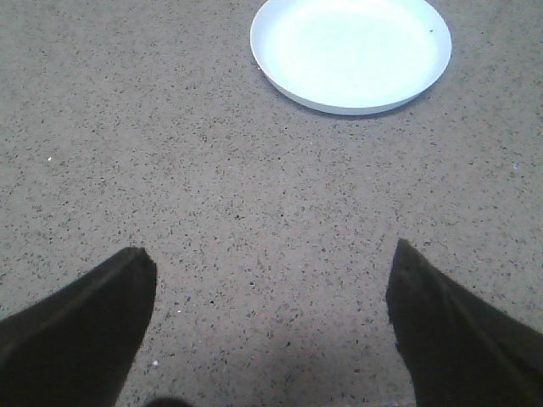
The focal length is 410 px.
Compute the depth of the point at (362, 394) in camera coordinates. Use a full sentence.
The point at (362, 394) appears at a camera distance of 9.6 inches.
How far off is the point at (321, 271) from whoever took this picture? Use a full sentence.
The point at (321, 271) lies at roughly 11.2 inches from the camera.
Quick sanity check: the point at (335, 44) more than 30 inches out from the camera? (Y/N)
N
whats closer to the camera the point at (306, 108) or the point at (15, 247)
Use a full sentence.
Looking at the point at (306, 108) and the point at (15, 247), the camera sits closer to the point at (15, 247).
How far into the scene is the point at (327, 262), counting from the camera? Use a full sentence.
The z-distance from the camera to the point at (327, 262) is 11.3 inches.
